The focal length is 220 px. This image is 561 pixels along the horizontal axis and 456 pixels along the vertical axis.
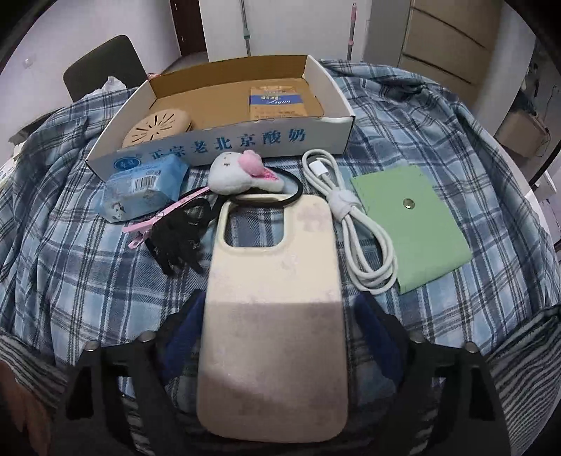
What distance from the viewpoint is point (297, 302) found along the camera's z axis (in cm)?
10.6

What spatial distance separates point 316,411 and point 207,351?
0.061 m

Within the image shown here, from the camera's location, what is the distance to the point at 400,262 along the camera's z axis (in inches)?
4.68

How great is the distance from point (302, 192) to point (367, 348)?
0.354ft

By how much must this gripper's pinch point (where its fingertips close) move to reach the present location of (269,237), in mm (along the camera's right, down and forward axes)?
(-7, -34, 7)

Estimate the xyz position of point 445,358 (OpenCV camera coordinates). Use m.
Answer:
(0.061, 0.046, 0.052)

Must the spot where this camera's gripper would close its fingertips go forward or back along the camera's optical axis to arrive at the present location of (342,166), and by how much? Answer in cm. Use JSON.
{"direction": "forward", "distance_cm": 4.0}

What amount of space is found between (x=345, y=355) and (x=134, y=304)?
0.429 ft

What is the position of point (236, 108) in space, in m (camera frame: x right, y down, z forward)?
(-0.048, -0.143, 0.211)

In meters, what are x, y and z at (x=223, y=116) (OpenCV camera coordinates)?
(-0.061, -0.128, 0.204)

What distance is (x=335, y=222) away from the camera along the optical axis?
0.143m

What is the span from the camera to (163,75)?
0.213 metres

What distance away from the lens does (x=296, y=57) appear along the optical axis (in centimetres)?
22.1

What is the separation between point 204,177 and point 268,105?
93 mm

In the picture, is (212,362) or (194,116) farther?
(194,116)

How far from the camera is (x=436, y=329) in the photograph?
10.4cm

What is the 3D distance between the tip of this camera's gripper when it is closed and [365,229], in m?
0.071

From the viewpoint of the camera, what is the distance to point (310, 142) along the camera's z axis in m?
0.158

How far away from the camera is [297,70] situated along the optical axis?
0.239 m

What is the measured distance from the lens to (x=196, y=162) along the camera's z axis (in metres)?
0.164

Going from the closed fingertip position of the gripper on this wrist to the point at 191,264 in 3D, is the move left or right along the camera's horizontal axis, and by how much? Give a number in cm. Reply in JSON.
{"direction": "left", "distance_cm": 5.3}

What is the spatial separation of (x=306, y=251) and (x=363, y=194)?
0.068 meters

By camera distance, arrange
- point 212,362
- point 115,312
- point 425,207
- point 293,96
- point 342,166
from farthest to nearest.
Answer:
point 293,96, point 342,166, point 425,207, point 115,312, point 212,362

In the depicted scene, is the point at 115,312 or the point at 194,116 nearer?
the point at 115,312

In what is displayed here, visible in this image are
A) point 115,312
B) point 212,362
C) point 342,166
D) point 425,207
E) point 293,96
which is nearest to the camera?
point 212,362

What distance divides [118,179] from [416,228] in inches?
8.86

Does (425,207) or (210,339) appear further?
(425,207)
